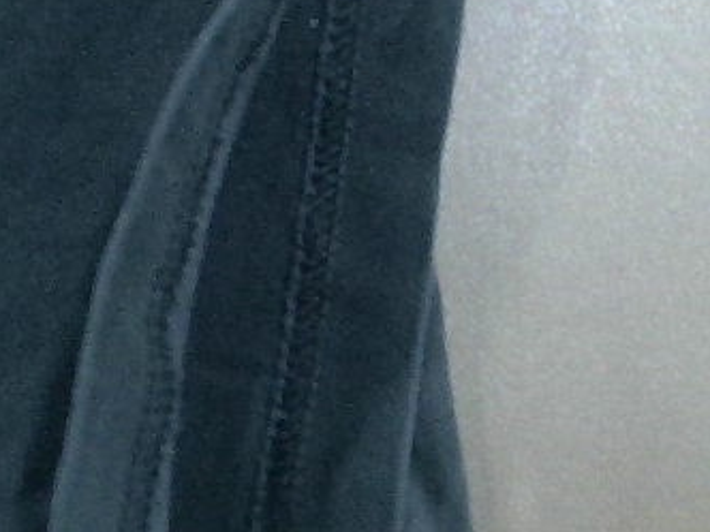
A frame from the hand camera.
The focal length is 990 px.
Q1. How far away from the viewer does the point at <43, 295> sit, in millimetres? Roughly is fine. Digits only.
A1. 145

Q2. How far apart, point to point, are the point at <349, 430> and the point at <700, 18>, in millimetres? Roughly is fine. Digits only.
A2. 93

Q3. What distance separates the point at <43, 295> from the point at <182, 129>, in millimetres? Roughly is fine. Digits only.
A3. 33

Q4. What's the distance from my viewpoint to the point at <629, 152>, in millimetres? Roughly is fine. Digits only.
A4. 170

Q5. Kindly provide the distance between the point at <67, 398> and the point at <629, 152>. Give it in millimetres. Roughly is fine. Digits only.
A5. 100

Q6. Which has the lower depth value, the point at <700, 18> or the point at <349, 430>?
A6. point at <349, 430>

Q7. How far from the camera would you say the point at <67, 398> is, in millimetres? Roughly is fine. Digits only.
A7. 144

